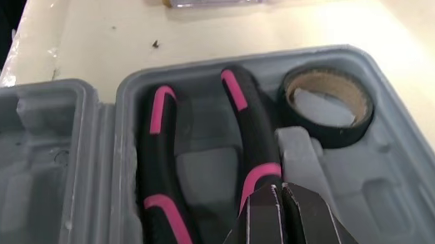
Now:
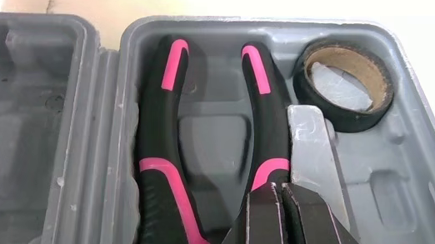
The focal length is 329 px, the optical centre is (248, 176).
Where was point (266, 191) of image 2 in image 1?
on the gripper
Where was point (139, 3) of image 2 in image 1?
[133, 61]
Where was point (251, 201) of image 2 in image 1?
on the gripper
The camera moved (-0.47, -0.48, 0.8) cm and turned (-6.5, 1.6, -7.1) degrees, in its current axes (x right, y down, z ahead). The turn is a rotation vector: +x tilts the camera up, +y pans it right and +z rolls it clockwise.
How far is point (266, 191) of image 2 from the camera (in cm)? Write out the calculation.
Same point in image 1: it moves with the camera, so can't triangulate
Depth ≈ 9.4 cm
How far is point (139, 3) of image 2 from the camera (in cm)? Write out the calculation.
Same point in image 1: (133, 61)
Lens distortion: small
With the camera's turn undone = (133, 61) rotated by (6.5, -1.6, 7.1) degrees = (135, 1)
Shift in x = 135 - 139 = -4 px, too small to triangulate
Depth ≈ 15.0 cm
